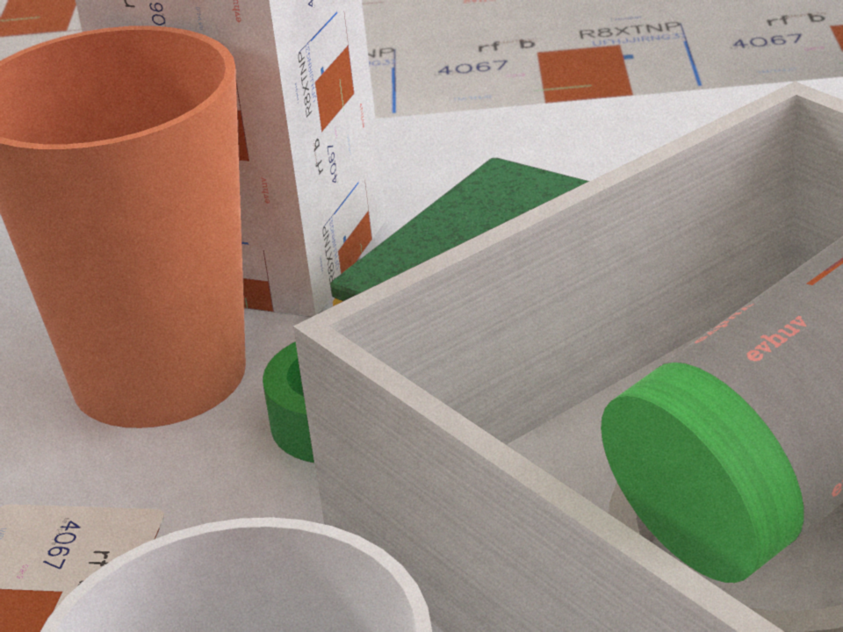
Comparing the spot at pixel column 797, row 422 with the cup at column 129, row 216, the object at greater depth is the cup at column 129, row 216.
The depth of the spot at pixel column 241, row 76 is 59 centimetres.
The distance of the spot at pixel column 54, row 353 from the spot at pixel column 797, row 422 is about 31 centimetres.
